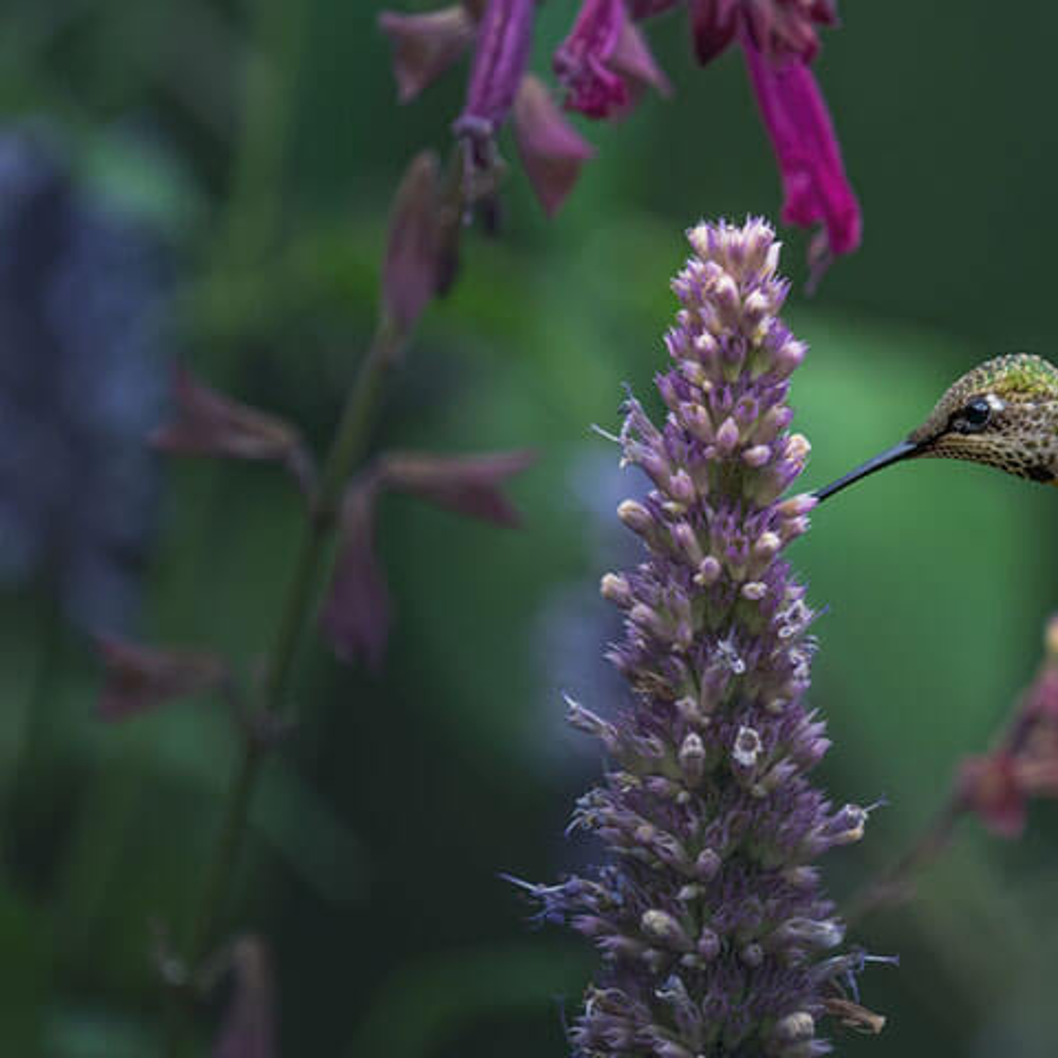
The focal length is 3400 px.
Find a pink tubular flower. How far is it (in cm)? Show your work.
Location: (805, 153)
Opposite edges: (754, 34), (838, 254)
Span in the image = sqrt((838 - 754)^2 + (254 - 34)^2) = 235 px
True span: about 2.6 cm
Distance from the camera = focal length * true span / span in the image = 3400 * 2.6 / 235 = 37.6 cm
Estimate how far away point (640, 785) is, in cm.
30.4
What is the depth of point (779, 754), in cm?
30.7
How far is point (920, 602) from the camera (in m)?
0.487
